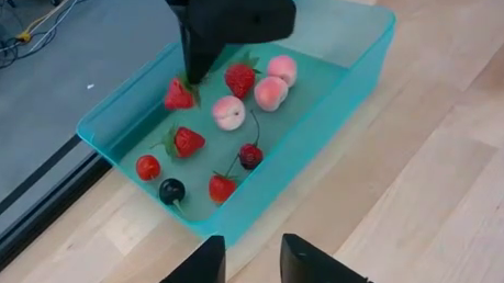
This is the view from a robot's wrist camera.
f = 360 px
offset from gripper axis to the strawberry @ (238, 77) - right by 1.7 centimetres and up by 4.1 centimetres
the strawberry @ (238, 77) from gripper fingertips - 30.1 centimetres
